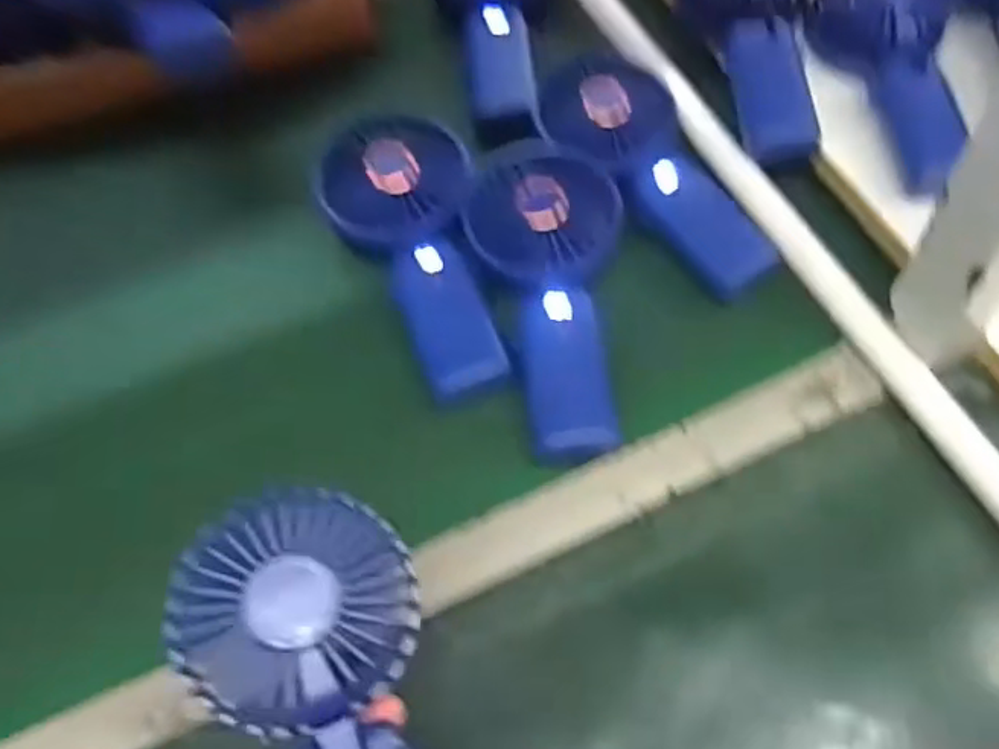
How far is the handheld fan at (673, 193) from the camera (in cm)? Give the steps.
Edges: (561, 67), (775, 270)
Physical size ≈ 17.8 cm
Apparent size = √((775 − 561)² + (270 − 67)²) = 295 px
Focal length ≈ 910 px
Depth = focal length × physical size / apparent size = 910 × 17.8 / 295 = 54.9 cm
